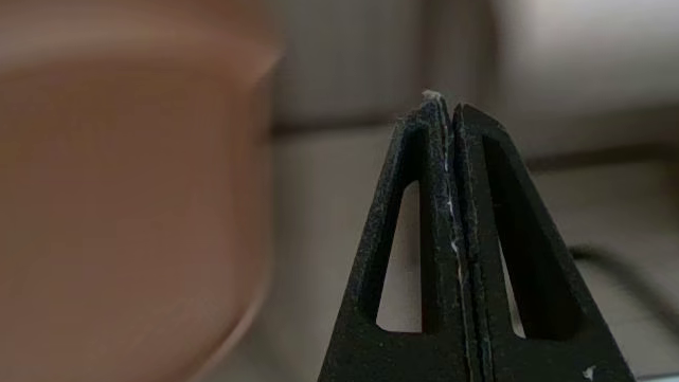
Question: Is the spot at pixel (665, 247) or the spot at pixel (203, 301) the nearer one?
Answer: The spot at pixel (203, 301)

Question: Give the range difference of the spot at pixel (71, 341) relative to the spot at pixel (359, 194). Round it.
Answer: -0.59 metres

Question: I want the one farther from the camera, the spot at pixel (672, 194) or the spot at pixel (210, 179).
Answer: The spot at pixel (672, 194)

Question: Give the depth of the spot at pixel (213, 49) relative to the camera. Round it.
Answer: 0.78 metres

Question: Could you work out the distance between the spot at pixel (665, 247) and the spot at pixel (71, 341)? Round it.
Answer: 0.93 metres

